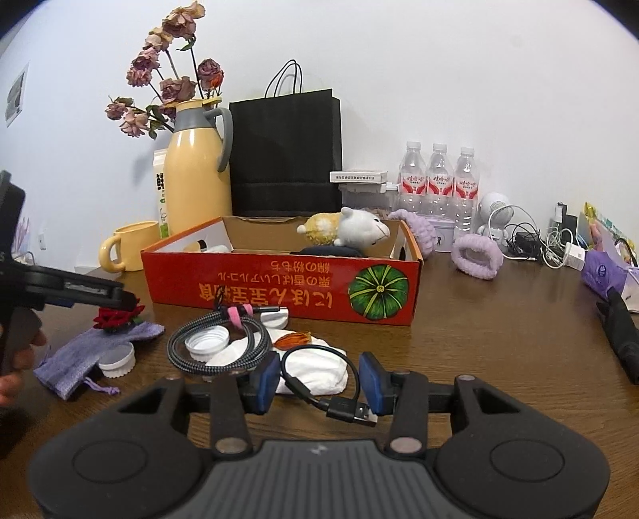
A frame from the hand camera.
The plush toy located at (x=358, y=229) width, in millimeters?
47 mm.
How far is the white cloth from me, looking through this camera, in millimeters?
212 mm.
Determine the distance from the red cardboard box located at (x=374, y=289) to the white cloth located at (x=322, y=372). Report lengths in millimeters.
109 mm.
